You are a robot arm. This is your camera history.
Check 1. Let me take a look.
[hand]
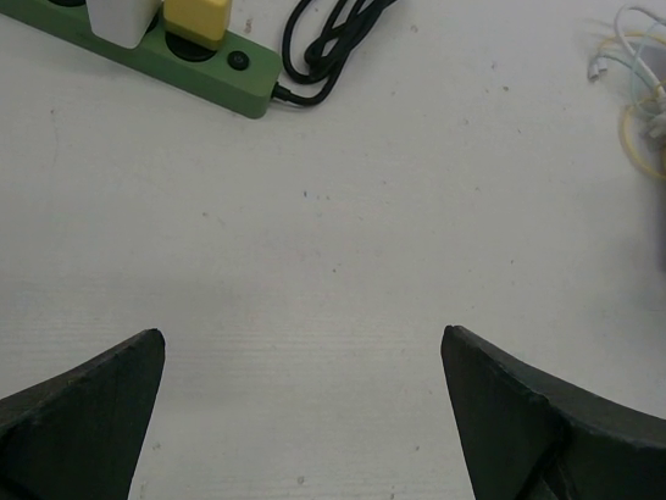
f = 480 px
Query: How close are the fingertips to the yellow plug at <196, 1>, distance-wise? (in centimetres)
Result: About 25.9 cm from the yellow plug at <196, 1>.
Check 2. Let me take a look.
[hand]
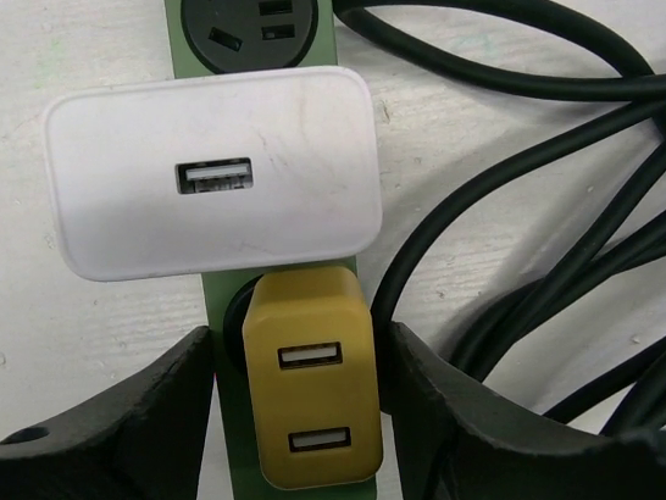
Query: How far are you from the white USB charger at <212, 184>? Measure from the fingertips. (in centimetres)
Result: Approximately 6.6 cm.
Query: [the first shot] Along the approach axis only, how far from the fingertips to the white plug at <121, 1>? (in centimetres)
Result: Estimated 22.9 cm.
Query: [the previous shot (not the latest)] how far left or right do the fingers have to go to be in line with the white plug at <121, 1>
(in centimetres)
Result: Maybe 11.8 cm to the left.
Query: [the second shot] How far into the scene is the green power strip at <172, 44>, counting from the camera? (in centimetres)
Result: 12.7 cm, roughly.
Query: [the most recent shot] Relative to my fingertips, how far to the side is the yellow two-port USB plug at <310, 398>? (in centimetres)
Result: Something like 0.4 cm to the right.
